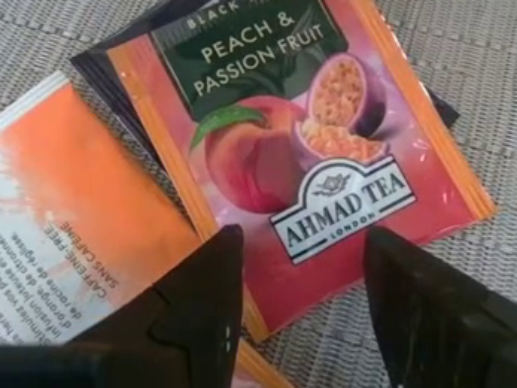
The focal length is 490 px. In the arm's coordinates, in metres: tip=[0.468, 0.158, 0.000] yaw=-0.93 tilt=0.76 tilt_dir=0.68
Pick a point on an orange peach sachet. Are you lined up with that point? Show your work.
Orange peach sachet: pixel (301, 135)
Going straight down, the gripper lands at: (309, 262)
Error right in the image ≈ -0.002 m
Error up in the image ≈ 0.028 m
Image right, in the arm's axes = (cos(yaw), sin(yaw)) = (cos(-0.93), sin(-0.93)) = (0.598, -0.802)
Image up, in the arm's axes = (-sin(yaw), cos(yaw)) = (0.802, 0.598)
Move = error right × image right + error up × image up = -0.002 × (0.598, -0.802) + 0.028 × (0.802, 0.598) = (0.021, 0.018) m
Goal = tip + move = (0.468, 0.158) + (0.021, 0.018) = (0.489, 0.176) m
Distance to move = √(0.021² + 0.018²) = 0.028 m
Lined up (within 0.02 m)? 0.028 ≥ 0.02, so no
